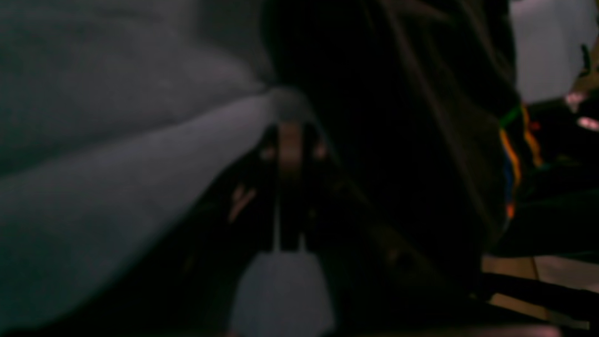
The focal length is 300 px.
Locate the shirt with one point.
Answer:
(417, 105)

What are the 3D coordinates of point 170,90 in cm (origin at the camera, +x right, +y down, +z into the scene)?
(-5.0, -3.0, 11.4)

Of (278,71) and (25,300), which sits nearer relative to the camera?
(25,300)

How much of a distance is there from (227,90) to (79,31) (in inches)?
2.13

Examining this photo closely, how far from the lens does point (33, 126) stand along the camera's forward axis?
89 millimetres

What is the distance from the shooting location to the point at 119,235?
0.331 feet

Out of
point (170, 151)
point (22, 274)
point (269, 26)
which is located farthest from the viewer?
point (269, 26)

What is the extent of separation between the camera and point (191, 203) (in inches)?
4.57

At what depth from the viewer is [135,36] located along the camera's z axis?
0.108 m

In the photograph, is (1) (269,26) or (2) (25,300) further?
(1) (269,26)

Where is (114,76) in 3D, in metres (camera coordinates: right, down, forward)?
(-0.065, -0.032, 0.103)

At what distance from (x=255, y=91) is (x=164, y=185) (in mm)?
57

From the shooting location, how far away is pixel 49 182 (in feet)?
0.297

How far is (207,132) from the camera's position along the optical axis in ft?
0.400

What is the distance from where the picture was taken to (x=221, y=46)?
0.128m

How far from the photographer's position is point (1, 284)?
3.24 inches

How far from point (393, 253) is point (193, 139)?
0.088 meters
